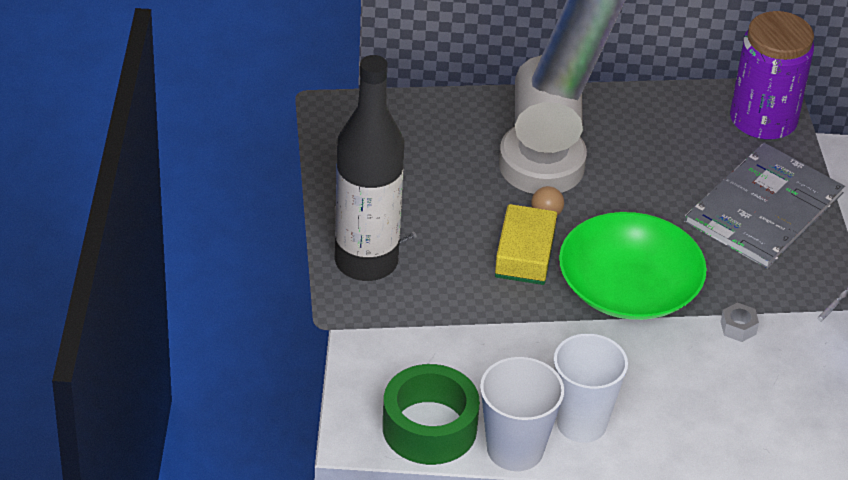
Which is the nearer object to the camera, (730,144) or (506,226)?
(506,226)

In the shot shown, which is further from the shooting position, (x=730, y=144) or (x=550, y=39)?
(x=730, y=144)

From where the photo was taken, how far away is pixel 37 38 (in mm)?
3841

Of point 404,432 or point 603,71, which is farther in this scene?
point 603,71

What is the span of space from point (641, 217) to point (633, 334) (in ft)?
0.530

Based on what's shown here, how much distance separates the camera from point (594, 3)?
8.312 ft

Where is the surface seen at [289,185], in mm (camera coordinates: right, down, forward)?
(-219, -89, 3605)

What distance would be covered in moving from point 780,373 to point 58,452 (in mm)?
1152

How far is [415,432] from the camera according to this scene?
237.6 centimetres

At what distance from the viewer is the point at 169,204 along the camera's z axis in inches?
140.17

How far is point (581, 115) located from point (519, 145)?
0.107 m

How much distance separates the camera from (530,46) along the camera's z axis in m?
3.189

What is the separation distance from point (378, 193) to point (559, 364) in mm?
289

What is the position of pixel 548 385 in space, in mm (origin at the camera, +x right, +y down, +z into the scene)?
(134, 157, 2390)

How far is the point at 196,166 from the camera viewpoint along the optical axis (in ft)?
11.899

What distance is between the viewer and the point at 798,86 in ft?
9.036

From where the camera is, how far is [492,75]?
3231 millimetres
